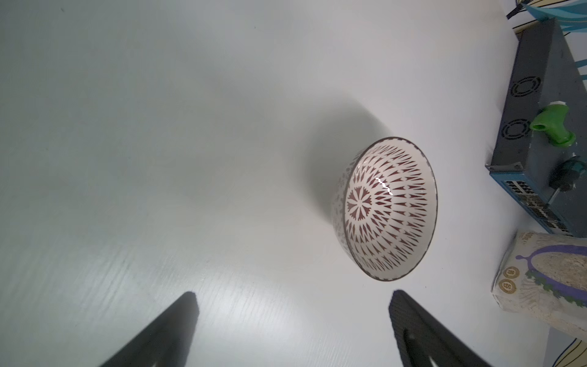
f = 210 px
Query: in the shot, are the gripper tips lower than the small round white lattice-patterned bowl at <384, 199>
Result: Yes.
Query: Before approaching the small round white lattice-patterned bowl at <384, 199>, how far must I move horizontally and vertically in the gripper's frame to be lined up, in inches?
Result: You'd move 4.0 inches to the right and 1.2 inches down.
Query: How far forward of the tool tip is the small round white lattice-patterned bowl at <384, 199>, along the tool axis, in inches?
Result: Roughly 5.2 inches ahead of the tips.
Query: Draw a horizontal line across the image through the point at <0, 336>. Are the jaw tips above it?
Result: Yes.
